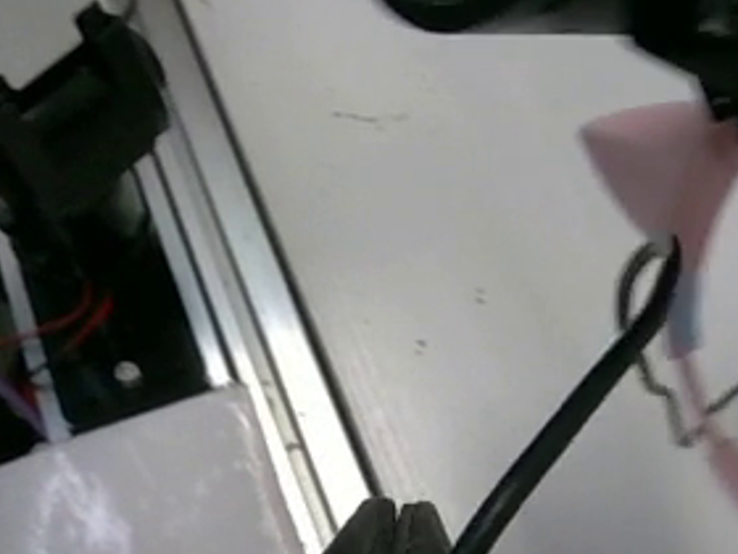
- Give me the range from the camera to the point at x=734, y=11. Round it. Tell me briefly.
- 0.13 metres or so.
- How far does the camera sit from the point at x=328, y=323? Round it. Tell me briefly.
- 0.51 metres, roughly.
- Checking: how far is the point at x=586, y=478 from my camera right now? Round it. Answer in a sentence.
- I'd estimate 0.47 metres.
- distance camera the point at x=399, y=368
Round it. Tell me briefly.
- Estimated at 0.50 metres.
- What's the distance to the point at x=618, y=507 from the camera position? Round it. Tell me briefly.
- Roughly 0.47 metres.
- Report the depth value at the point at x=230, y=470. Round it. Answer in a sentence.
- I'd estimate 0.47 metres.
